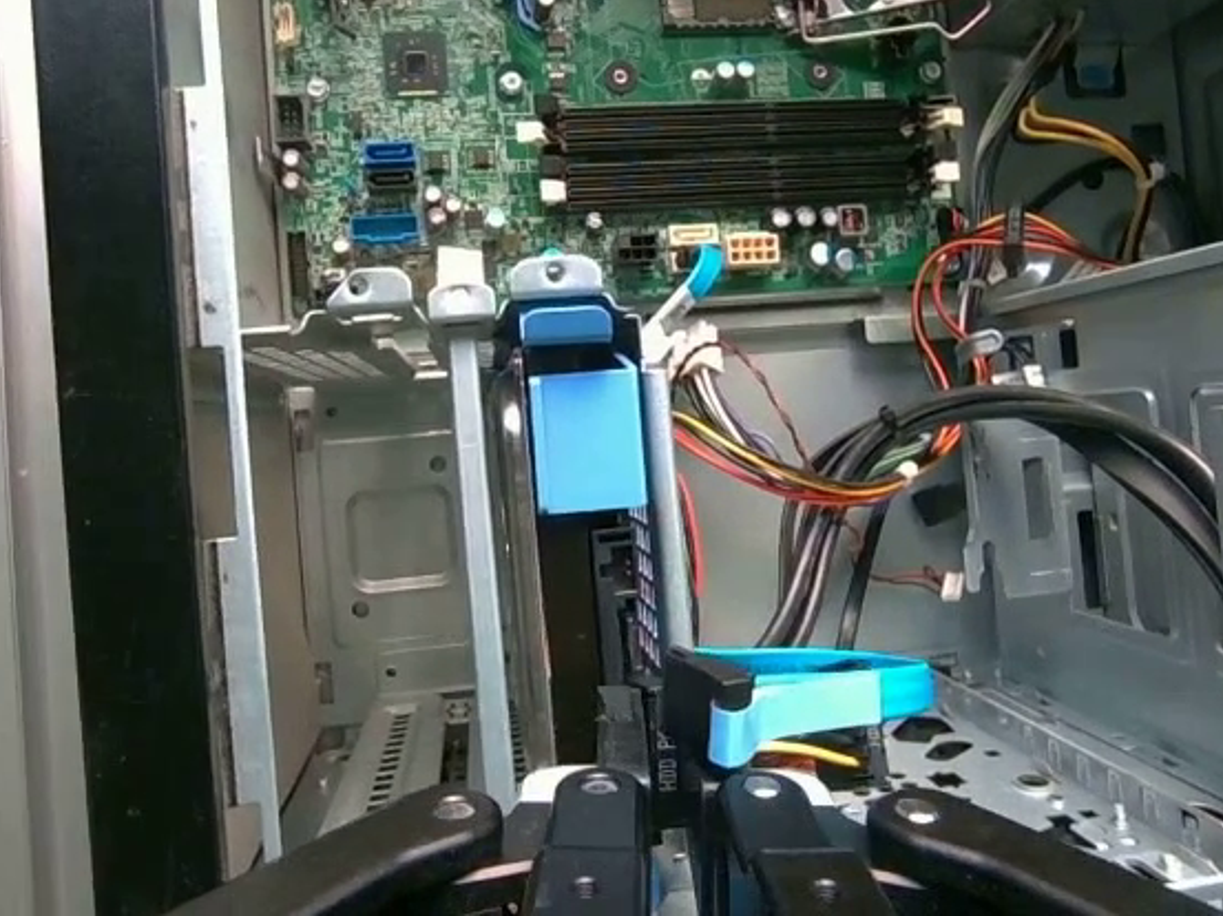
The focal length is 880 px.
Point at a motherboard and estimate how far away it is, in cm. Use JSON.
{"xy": [534, 51], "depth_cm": 31.2}
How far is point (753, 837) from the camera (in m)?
0.105
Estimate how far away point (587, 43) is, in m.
0.315
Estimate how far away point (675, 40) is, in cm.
31.9
